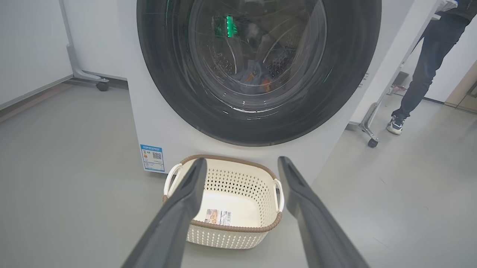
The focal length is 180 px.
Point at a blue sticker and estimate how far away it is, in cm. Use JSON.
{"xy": [153, 157], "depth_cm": 53.2}
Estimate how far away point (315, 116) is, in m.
0.41
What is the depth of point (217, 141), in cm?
50.0
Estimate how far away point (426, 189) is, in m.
0.79
